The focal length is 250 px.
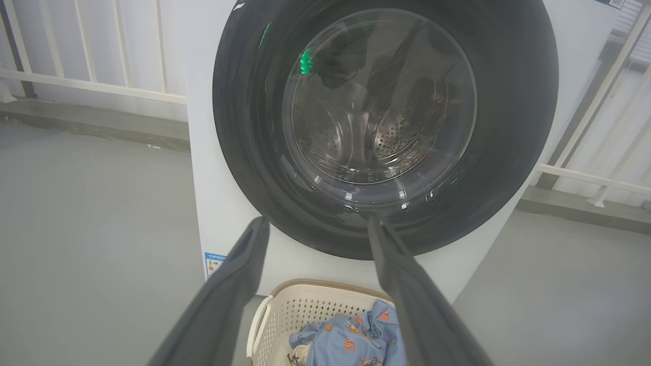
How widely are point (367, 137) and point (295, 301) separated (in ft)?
1.173

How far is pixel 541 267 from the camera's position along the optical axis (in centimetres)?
87.5

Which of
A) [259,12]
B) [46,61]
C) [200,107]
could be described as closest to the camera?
[259,12]

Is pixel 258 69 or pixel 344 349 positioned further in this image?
pixel 344 349

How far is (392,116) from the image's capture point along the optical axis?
16.27 inches

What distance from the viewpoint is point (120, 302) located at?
53.9 cm

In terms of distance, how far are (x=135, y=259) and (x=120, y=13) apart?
1039 millimetres

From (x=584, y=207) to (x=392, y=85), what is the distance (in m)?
1.475

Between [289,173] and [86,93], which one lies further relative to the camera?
[86,93]

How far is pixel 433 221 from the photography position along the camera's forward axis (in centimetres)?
42.8

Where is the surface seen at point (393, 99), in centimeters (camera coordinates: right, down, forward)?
(10.7, -13.2, 39.8)

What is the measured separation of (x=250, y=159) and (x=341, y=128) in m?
0.160

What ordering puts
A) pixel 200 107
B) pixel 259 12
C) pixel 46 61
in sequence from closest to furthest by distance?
pixel 259 12 → pixel 200 107 → pixel 46 61

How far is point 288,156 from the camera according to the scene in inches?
16.67

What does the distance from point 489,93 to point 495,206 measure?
0.576 ft

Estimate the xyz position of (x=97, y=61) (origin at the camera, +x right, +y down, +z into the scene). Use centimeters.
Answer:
(-103.8, -55.5, 107.6)

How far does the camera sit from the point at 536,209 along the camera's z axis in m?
1.260

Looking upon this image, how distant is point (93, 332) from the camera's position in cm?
47.7

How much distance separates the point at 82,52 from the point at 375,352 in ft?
5.215

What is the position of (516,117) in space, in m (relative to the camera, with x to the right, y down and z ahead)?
(0.259, -0.089, 0.335)

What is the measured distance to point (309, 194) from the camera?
1.433ft

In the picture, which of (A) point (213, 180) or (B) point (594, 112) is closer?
(A) point (213, 180)

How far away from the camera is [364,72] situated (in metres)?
0.375
